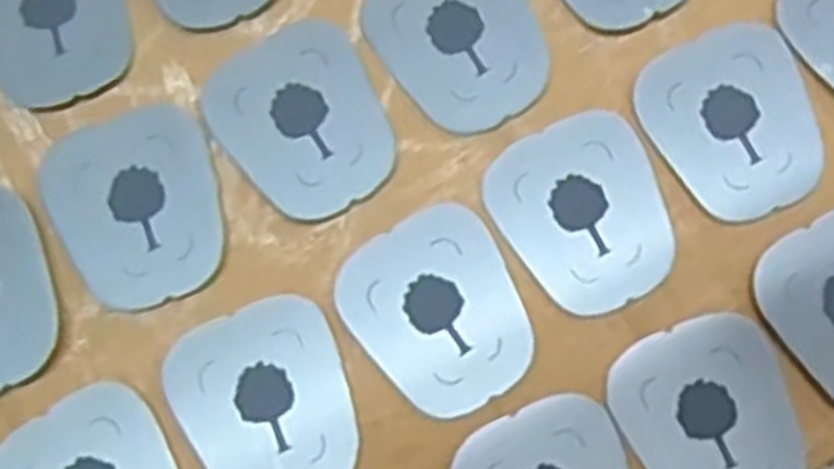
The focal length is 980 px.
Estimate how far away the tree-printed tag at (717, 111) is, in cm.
20.5
